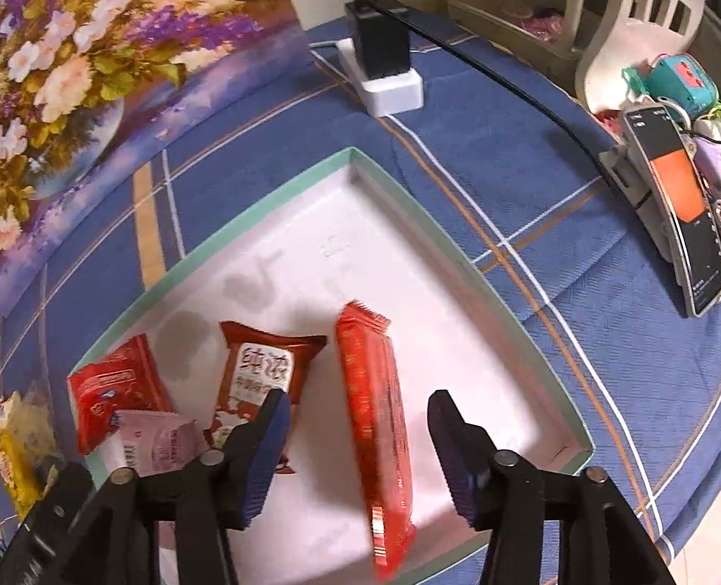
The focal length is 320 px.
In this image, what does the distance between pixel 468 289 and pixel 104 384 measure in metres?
0.229

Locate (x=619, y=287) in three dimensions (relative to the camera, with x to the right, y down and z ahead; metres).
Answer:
(0.175, -0.006, 0.166)

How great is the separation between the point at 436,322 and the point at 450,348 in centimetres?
1.7

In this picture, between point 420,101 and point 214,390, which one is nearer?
point 214,390

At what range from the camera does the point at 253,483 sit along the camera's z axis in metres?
0.069

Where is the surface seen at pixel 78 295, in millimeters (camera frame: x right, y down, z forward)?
(-292, -2, 238)

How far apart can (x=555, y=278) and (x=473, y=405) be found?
9.5cm

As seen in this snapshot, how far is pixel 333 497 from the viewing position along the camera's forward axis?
153 mm

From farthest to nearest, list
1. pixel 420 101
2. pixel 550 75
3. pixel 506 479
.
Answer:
pixel 550 75 → pixel 420 101 → pixel 506 479

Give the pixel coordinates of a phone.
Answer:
(675,204)

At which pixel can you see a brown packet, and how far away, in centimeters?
[266,367], 15.6 centimeters

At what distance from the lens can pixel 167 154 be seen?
0.276 metres

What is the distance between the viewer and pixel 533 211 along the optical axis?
19.3 cm

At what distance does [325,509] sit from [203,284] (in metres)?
0.168

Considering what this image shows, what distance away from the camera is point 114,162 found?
0.256 metres

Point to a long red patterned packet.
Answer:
(376,440)

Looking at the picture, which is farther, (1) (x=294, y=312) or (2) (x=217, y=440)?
(1) (x=294, y=312)

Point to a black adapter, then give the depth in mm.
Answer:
(387, 63), 205 mm

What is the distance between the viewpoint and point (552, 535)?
124mm

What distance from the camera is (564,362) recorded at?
0.521 ft

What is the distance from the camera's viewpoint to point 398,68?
21.1 centimetres
